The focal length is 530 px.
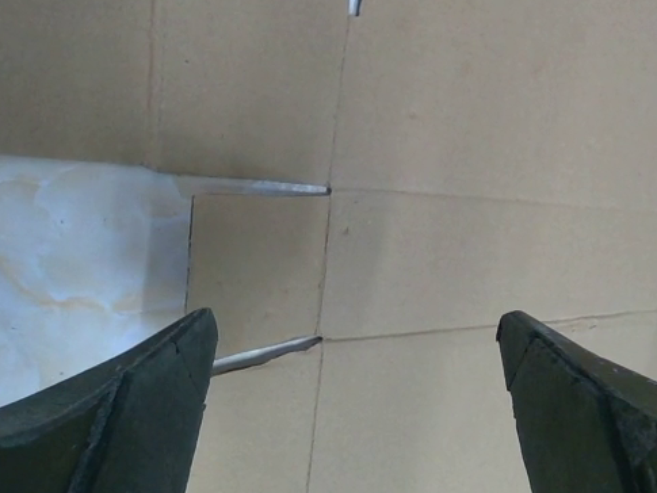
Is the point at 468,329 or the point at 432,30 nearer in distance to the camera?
the point at 432,30

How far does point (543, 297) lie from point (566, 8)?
0.14 meters

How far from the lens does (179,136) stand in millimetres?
169

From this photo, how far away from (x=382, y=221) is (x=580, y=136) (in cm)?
11.8

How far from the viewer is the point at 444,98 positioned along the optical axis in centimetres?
21.1

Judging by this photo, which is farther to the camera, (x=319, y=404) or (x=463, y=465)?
(x=463, y=465)

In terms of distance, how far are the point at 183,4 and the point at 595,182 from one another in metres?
0.21

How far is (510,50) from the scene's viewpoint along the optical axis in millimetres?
220

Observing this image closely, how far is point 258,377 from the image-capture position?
0.20m

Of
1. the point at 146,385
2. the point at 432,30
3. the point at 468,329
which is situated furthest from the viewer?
the point at 468,329

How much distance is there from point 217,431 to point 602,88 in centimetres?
23.4

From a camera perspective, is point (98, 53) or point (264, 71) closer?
point (98, 53)

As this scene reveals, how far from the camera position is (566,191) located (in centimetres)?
25.6

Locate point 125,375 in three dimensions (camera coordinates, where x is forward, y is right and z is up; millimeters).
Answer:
(100, -38, -24)

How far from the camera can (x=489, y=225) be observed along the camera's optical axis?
9.34 inches

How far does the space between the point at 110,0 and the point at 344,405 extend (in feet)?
0.55

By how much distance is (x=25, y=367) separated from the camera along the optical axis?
16.4 centimetres

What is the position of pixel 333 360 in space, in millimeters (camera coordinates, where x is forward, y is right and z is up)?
(215, 2, -47)

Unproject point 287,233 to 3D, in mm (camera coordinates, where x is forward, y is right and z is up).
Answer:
(193, -14, 5)

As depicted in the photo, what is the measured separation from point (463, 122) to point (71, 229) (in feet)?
0.50

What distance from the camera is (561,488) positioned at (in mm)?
103

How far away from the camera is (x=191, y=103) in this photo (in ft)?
0.55

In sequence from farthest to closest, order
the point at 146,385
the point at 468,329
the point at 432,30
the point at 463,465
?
1. the point at 463,465
2. the point at 468,329
3. the point at 432,30
4. the point at 146,385
